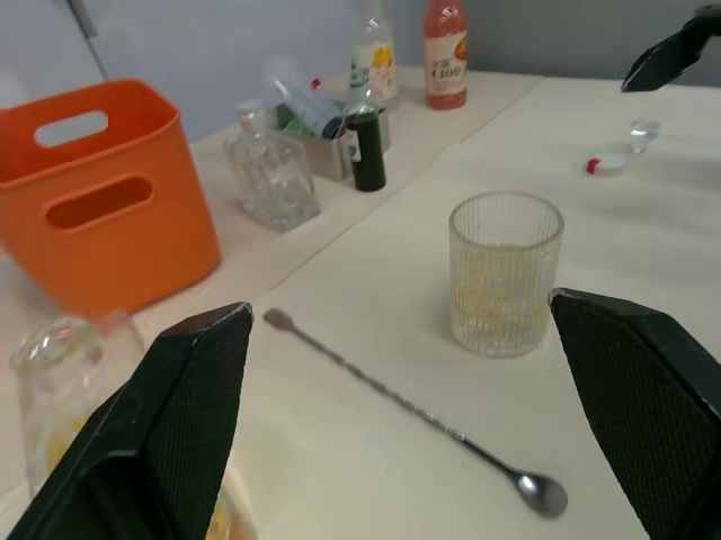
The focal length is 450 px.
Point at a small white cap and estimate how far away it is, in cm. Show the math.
Location: (606, 163)
Edges: (586, 163), (626, 163)
Size in pixels = 626 − 586 = 40 px
Physical size ≈ 4.0 cm
Distance from the camera = focal length × physical size / size in pixels = 450 × 4.0 / 40 = 45.0 cm
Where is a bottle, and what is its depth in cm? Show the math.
Location: (444, 23)
Edges: (424, 55), (466, 54)
Size in pixels = √((466 − 424)² + (55 − 54)²) = 42 px
Physical size ≈ 6.1 cm
Distance from the camera = focal length × physical size / size in pixels = 450 × 6.1 / 42 = 65.4 cm
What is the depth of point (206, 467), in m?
0.073
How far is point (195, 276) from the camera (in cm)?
42.1
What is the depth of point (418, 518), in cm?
23.3
